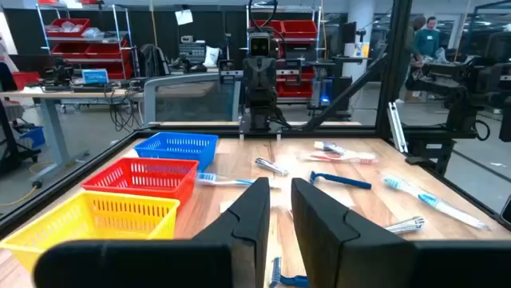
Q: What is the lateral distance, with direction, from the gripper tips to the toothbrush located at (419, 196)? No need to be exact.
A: 0.27 m right to line up with the toothbrush located at (419, 196).
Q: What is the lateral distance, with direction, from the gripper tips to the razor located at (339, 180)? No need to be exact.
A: 0.15 m right to line up with the razor located at (339, 180).
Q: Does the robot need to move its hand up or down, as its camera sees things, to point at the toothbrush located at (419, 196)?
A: Down.
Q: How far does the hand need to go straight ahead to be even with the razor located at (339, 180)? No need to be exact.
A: That'd be 0.35 m.
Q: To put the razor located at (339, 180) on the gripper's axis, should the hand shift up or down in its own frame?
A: For pointing at the razor located at (339, 180), the required vertical shift in gripper coordinates is down.
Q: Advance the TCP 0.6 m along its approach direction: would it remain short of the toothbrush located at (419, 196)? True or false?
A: False.
